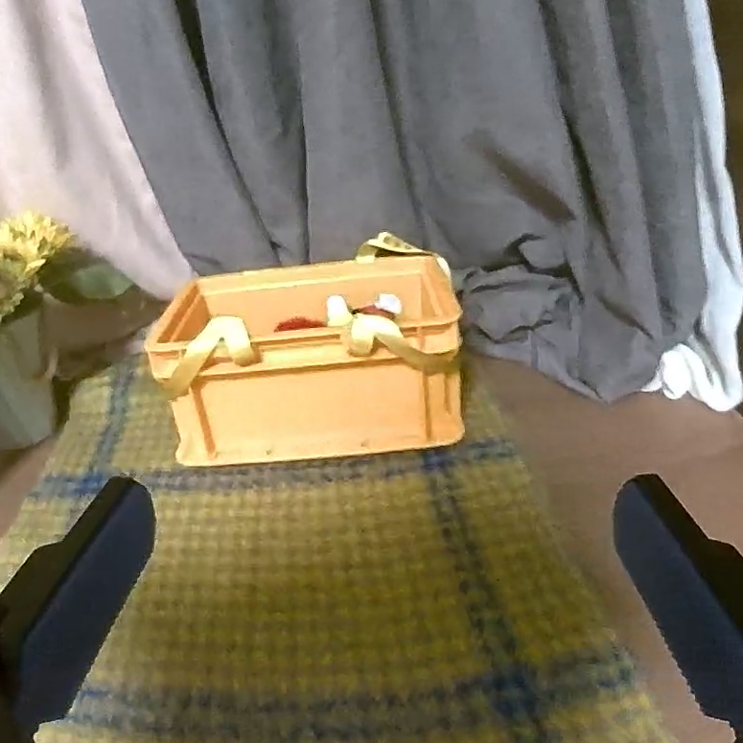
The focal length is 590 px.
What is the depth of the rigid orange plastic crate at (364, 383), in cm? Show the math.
True size ≈ 28.5 cm
Opposite edges: (151, 368), (458, 335)
Size in the image = √((458 - 151)² + (368 - 335)²) = 309 px
Depth = focal length · true size / size in the image = 590 · 28.5 / 309 = 54.4 cm
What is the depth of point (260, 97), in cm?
63.6
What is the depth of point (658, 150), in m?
0.52
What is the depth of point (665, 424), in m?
0.58
